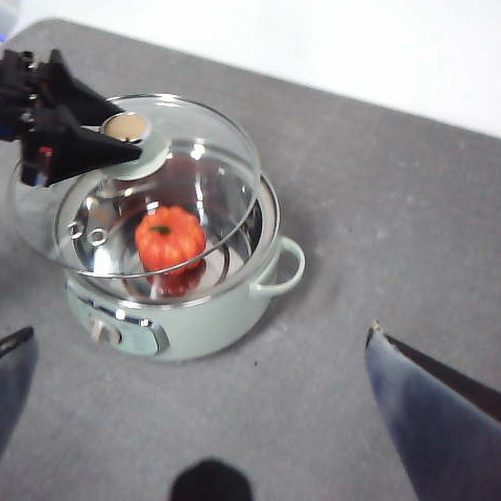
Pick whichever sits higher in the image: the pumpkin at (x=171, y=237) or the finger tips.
the pumpkin at (x=171, y=237)
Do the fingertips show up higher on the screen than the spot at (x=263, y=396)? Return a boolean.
true
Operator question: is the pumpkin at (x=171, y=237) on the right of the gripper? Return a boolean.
false
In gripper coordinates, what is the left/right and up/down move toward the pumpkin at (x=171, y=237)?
left: 3.4 centimetres / down: 10.2 centimetres
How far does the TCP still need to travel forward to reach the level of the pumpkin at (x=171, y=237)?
approx. 36.8 centimetres
